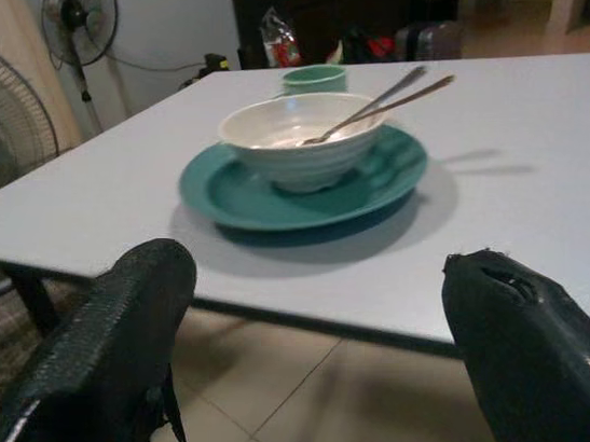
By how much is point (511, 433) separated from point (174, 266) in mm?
69

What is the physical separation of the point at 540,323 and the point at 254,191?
14.01 inches

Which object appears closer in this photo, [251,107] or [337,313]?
[337,313]

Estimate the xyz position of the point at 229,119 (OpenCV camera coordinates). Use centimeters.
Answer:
(-6.2, -9.6, 41.4)

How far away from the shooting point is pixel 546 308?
0.070 metres

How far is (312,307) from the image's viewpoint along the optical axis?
0.942 ft

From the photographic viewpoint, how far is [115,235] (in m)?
0.394

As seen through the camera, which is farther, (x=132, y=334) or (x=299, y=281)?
(x=299, y=281)

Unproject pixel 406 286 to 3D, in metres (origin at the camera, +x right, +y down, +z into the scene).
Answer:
(0.074, 0.044, 0.293)

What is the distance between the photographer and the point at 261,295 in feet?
0.990

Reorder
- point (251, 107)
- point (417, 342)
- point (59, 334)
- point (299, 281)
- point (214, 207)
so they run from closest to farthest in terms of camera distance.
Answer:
point (59, 334) < point (417, 342) < point (299, 281) < point (214, 207) < point (251, 107)

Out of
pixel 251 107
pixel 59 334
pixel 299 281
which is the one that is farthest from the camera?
pixel 251 107

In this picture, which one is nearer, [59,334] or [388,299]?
[59,334]

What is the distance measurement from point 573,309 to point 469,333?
0.076 ft

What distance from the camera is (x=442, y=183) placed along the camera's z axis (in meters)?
0.398

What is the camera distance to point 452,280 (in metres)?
0.096

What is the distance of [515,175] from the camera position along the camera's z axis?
396 mm

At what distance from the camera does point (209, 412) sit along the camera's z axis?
948 mm

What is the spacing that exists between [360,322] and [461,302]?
18.5 centimetres

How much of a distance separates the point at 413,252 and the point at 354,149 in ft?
0.318

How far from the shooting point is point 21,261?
38.5cm

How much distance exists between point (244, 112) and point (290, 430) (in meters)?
0.712

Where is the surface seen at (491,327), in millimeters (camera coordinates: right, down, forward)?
(36, 20, 81)
